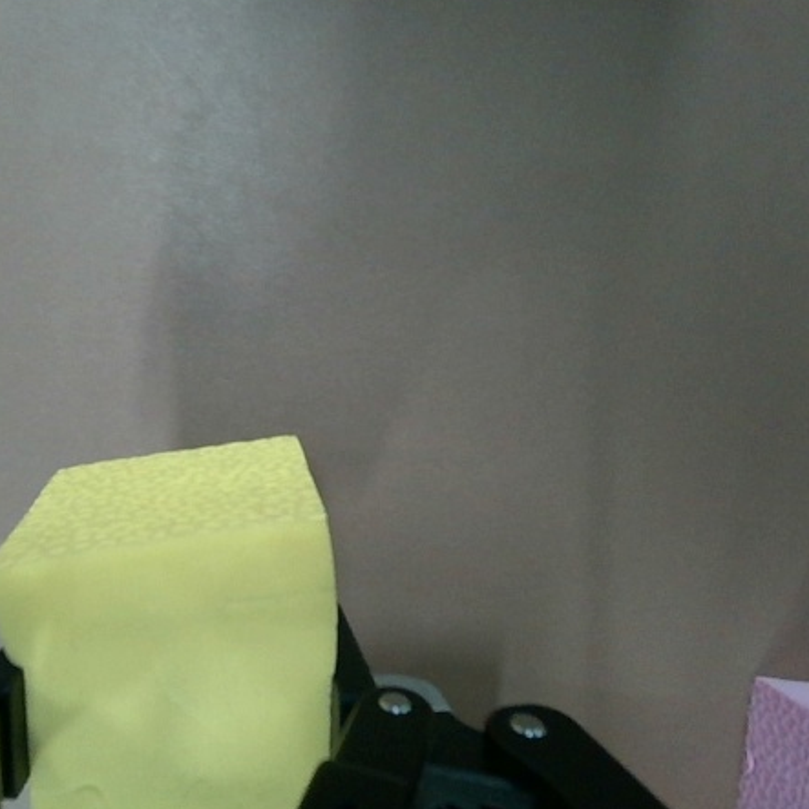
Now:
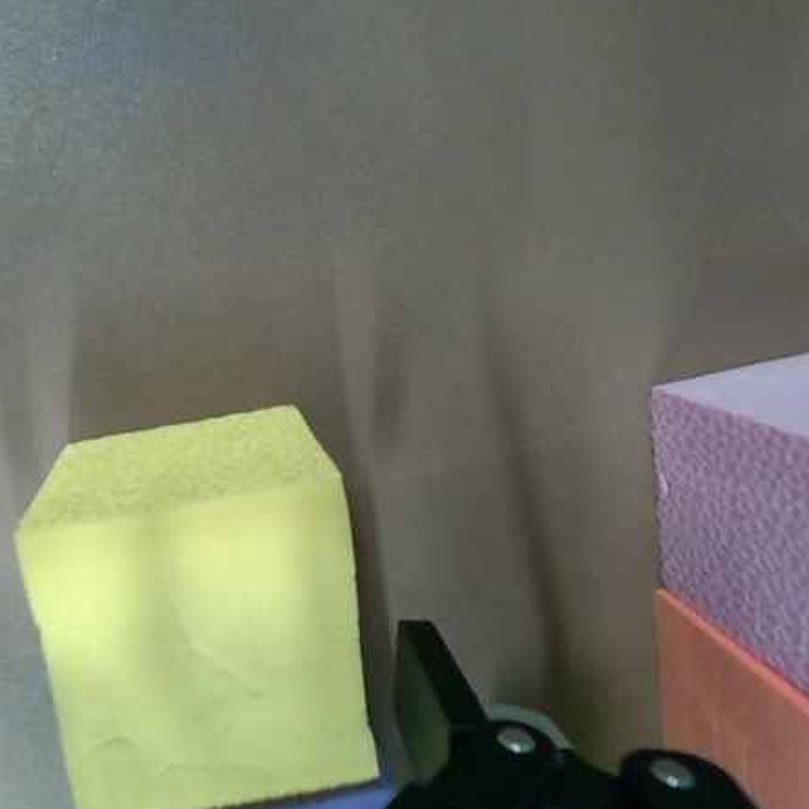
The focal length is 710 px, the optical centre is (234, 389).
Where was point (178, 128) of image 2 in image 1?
[453, 374]
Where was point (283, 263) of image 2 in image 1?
[497, 489]
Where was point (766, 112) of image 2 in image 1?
out of view
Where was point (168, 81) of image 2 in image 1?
[457, 341]
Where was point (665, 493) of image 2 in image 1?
[750, 769]
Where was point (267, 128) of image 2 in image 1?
[515, 393]
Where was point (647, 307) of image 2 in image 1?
[764, 611]
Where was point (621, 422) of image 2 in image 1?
[723, 695]
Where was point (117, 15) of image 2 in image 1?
[437, 290]
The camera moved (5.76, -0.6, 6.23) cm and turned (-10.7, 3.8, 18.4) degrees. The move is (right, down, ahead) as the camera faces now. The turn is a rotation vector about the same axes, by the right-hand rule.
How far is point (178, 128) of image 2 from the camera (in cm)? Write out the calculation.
Same point in image 1: (453, 374)
Lens distortion: small
Without the rotation = (453, 374) rotated by (10.7, -3.8, -18.4) degrees = (371, 180)
Disparity in x = 371 - 178 = 193 px
Pixels from centre = 371 - 234 = 137 px
Depth = (focal length × move right - pixels from centre × move ahead) / disparity = (710 × 5.76 - 137 × 6.23) / 193 = (4089.6 - 853.51) / 193 = 3236.09 / 193 = 16.8 cm
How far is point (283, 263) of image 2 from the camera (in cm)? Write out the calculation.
Same point in image 1: (497, 489)
Lens distortion: small
Without the rotation = (497, 489) rotated by (10.7, -3.8, -18.4) degrees = (442, 278)
Disparity in x = 442 - 283 = 159 px
Pixels from centre = 442 - 234 = 208 px
Depth = (focal length × move right - pixels from centre × move ahead) / disparity = (710 × 5.76 - 208 × 6.23) / 159 = (4089.6 - 1295.84) / 159 = 2793.76 / 159 = 17.6 cm
